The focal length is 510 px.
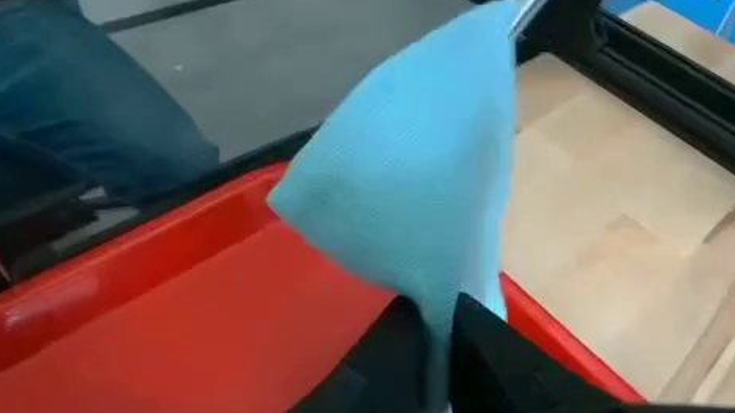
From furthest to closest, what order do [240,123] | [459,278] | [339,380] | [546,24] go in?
[240,123], [546,24], [459,278], [339,380]

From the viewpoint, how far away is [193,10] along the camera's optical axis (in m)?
1.854

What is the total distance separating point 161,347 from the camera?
222mm

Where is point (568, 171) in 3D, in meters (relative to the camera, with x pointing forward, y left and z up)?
(0.335, -0.133, 0.023)

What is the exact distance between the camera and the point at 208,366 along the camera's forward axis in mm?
219

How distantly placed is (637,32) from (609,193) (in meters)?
0.175

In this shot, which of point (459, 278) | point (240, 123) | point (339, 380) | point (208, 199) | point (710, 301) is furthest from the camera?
point (240, 123)

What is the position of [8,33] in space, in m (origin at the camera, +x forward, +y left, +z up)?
(0.581, 0.400, 0.192)

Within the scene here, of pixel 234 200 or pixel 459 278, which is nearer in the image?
pixel 459 278

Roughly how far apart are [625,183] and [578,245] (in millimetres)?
73

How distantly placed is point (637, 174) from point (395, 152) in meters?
0.306

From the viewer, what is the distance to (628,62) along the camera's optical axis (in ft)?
1.333

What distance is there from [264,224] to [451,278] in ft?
0.619

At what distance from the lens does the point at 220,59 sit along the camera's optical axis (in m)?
1.696

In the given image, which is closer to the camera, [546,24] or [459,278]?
[459,278]

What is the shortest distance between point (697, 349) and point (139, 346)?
27.5cm

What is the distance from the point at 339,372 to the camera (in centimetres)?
6.9

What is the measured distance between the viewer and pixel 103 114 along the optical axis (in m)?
0.662

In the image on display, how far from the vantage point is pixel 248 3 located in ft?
6.304

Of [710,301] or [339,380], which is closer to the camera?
[339,380]

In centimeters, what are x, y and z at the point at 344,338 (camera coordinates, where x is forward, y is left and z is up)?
(23.5, 1.0, -6.1)

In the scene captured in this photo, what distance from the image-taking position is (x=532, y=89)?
1.281 feet

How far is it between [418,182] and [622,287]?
23.2cm
